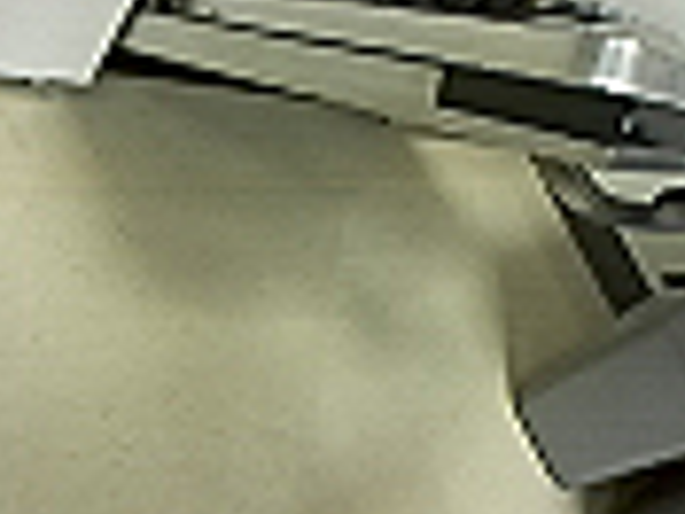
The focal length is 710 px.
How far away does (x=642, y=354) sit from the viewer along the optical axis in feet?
3.40

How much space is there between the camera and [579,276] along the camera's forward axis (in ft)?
5.26

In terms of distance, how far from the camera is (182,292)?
3.235 ft

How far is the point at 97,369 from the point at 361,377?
0.38 metres

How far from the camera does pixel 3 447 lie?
31.14 inches

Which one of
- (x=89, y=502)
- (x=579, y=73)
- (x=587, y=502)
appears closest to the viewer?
(x=579, y=73)

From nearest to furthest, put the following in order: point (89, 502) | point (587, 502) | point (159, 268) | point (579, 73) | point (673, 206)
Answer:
point (579, 73), point (673, 206), point (89, 502), point (159, 268), point (587, 502)

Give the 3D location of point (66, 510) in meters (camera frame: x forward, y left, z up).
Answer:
(0.792, 0.288, -0.269)

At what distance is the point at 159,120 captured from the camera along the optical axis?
3.696 ft

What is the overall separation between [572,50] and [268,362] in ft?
2.09

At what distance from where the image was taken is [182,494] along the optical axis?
0.85 meters

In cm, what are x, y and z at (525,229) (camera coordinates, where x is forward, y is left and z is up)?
(157.0, -41.7, 6.3)

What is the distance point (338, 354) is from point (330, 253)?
185 millimetres

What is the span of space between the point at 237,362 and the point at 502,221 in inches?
30.32

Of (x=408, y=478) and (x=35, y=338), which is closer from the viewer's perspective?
(x=35, y=338)

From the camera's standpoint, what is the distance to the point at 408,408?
109.5 centimetres

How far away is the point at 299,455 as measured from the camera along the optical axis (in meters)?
0.95

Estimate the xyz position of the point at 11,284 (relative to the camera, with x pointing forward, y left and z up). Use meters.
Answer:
(0.874, 0.374, -0.032)

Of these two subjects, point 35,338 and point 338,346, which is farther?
point 338,346

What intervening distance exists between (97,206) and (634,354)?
80.1 centimetres

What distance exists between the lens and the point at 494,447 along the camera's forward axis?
1151 millimetres

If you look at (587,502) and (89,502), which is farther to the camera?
(587,502)

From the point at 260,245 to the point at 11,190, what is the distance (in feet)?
1.09
